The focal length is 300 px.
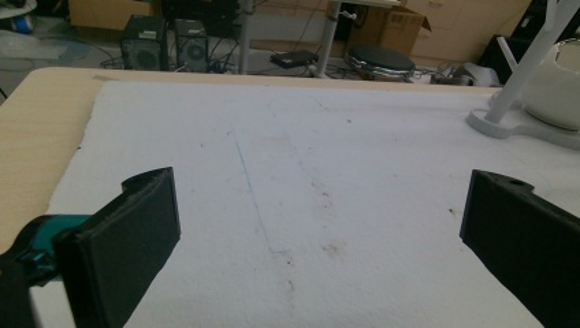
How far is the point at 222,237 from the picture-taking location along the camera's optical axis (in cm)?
20.1

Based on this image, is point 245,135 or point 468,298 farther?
point 245,135

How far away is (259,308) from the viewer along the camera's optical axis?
0.167 metres

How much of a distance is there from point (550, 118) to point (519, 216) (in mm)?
482

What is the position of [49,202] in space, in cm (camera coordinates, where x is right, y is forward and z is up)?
(-16.4, 20.0, -2.7)

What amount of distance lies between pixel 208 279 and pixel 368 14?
252.2 cm

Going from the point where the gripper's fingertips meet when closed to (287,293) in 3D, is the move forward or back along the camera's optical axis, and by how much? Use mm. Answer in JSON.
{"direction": "forward", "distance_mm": 64}

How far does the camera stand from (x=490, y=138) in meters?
0.400

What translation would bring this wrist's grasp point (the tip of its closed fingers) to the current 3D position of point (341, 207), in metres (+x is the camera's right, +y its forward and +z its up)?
(0.032, 0.131, -0.028)

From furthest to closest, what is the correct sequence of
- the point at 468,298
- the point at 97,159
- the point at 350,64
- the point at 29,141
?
the point at 350,64, the point at 29,141, the point at 97,159, the point at 468,298

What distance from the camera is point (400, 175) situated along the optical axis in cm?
29.4

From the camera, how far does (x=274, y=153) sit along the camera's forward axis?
0.942ft

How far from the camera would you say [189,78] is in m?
0.408

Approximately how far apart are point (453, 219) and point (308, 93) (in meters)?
0.244

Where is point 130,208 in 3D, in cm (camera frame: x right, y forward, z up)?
(-3.6, 6.6, -1.0)

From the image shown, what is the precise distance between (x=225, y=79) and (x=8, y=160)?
253 mm

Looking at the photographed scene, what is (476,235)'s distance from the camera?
8.8 centimetres

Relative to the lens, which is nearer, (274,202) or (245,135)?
(274,202)

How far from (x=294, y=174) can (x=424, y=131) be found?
0.209 metres

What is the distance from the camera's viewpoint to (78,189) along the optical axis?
0.697 feet

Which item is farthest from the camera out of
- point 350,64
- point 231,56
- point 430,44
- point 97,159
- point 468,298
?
point 430,44

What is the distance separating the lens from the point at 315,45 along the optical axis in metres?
2.345

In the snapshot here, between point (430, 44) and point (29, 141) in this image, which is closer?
point (29, 141)

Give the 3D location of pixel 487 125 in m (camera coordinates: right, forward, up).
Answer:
(0.268, 0.400, 0.052)

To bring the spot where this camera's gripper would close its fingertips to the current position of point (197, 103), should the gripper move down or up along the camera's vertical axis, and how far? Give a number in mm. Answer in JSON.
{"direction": "up", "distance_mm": 77}

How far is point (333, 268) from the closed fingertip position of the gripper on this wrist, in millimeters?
104

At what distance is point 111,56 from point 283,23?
3.725 feet
